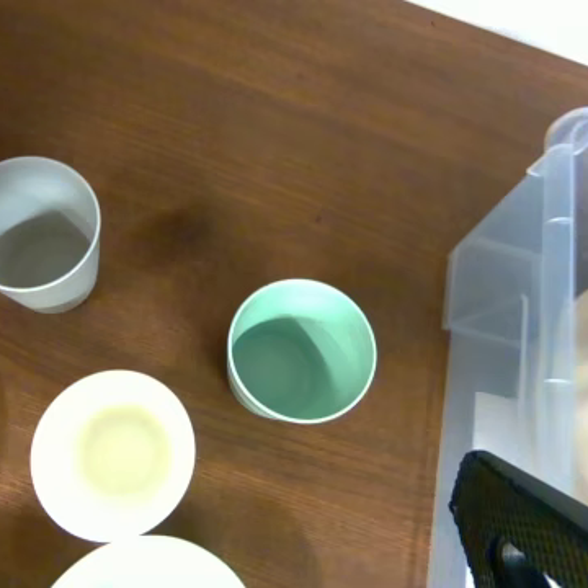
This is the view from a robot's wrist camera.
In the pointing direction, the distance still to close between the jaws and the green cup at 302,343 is 9.0 in.
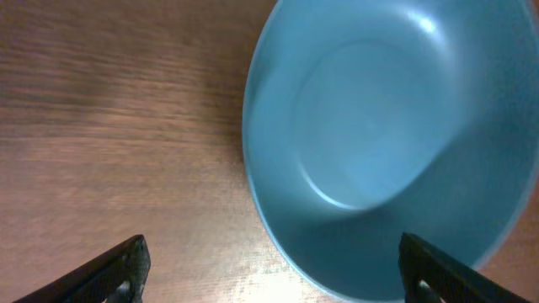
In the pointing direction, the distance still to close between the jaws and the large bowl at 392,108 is 5.0 in.
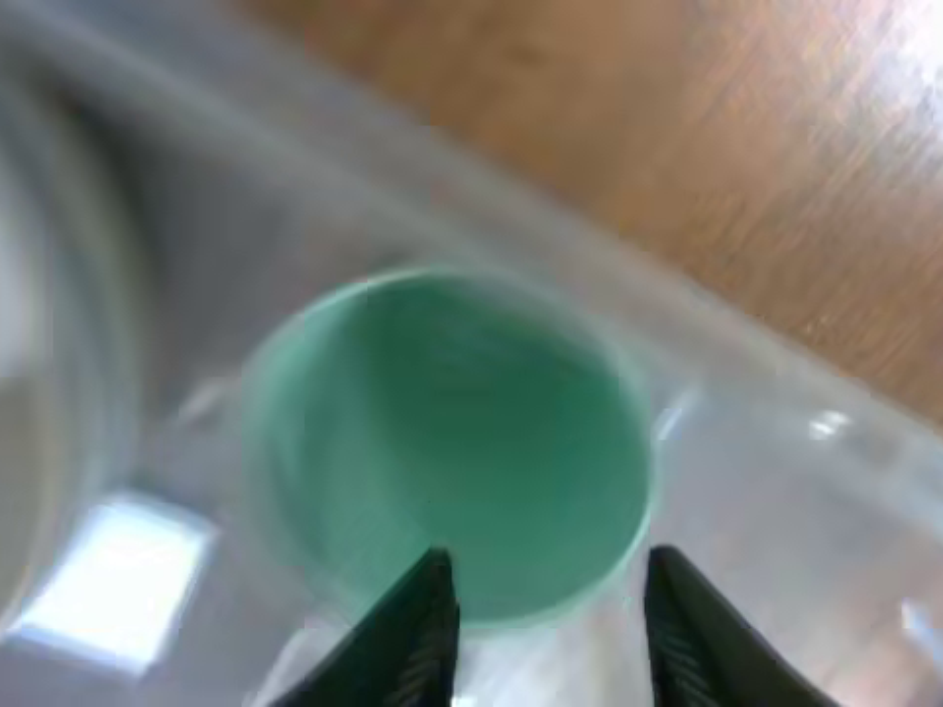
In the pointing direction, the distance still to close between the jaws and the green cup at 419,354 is 3.8 in.
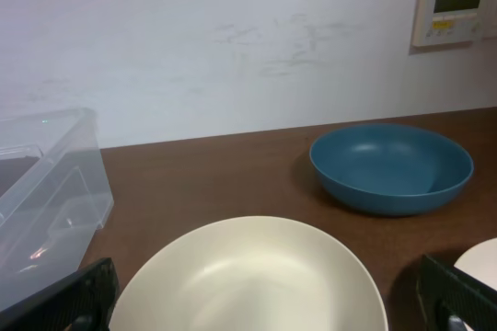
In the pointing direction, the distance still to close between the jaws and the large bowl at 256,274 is 6.0 in.
